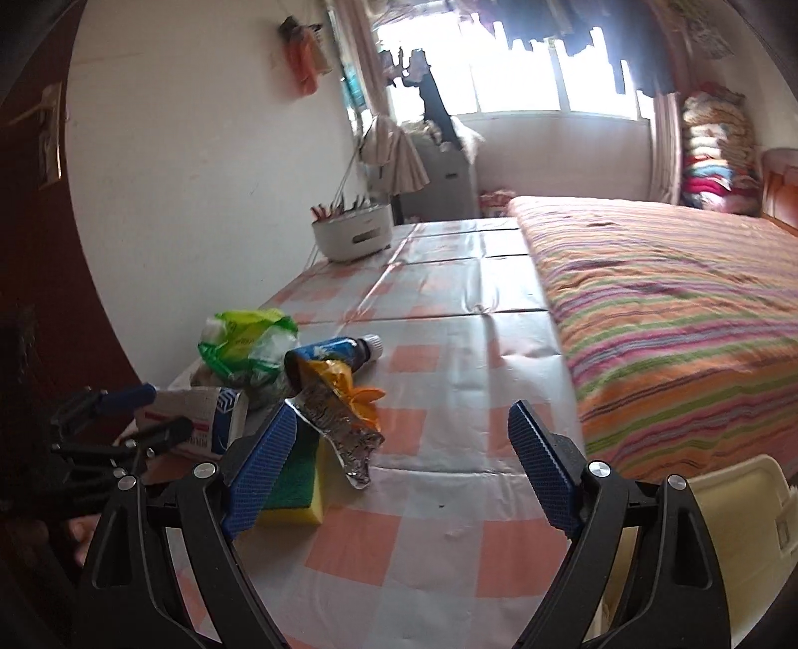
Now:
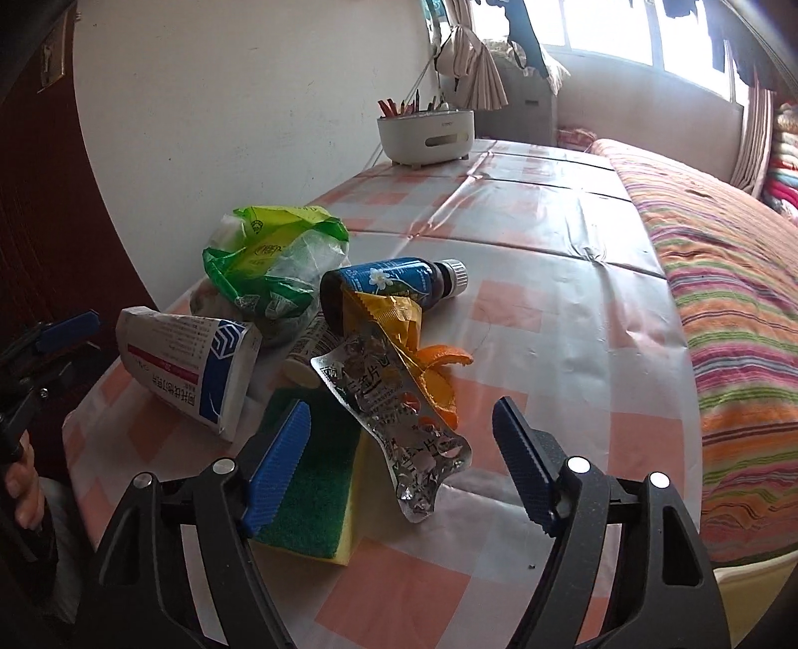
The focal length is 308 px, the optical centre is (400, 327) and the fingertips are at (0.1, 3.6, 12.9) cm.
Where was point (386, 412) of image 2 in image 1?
[333, 426]
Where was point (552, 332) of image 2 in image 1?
[445, 369]
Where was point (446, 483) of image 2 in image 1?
[377, 466]
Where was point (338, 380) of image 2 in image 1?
[302, 410]
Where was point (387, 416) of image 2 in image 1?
[334, 428]
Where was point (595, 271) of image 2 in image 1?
[482, 321]
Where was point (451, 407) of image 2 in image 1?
[374, 422]
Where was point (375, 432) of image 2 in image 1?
[328, 437]
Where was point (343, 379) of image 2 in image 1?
[305, 410]
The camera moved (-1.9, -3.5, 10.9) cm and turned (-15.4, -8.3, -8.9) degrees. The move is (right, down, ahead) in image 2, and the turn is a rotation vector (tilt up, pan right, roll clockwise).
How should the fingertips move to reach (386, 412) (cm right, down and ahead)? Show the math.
Match in image 1: (333, 426)
Lens distortion: small
Without the rotation = (333, 426) rotated by (15.4, 8.3, 8.9) degrees = (373, 332)
Parallax in y = 332 - 412 = -80 px
Pixels from centre = 332 - 327 = 5 px
Depth = (focal length × move down - pixels from centre × move ahead) / parallax = (308 × (-3.5) - 5 × 10.9) / (-80) = (-1078 - 54.5) / (-80) = -1132.5 / (-80) = 14.2 cm
Right of the camera = (x - centre x) × depth / focal length = (386 - 400) × 14.2 / 308 = -0.6 cm
Down from the camera = (y - centre y) × depth / focal length = (412 - 327) × 14.2 / 308 = 3.9 cm
Offset = (right, down, depth) - fingertips = (-0.6, 3.9, 14.2) - (0.1, 3.6, 12.9) = (-0.7, 0.3, 1.3) cm
Between the fingers? maybe
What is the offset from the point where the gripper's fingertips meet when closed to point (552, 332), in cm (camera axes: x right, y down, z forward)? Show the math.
Match in image 1: (445, 369)
Lens distortion: too large to triangulate
Estimated depth ≈ 20.7 cm
Right of the camera ≈ 11.2 cm
Down from the camera ≈ 0.4 cm
Offset = (right, down, depth) - fingertips = (11.2, 0.4, 20.7) - (0.1, 3.6, 12.9) = (11.1, -3.2, 7.8) cm
Between the fingers? no
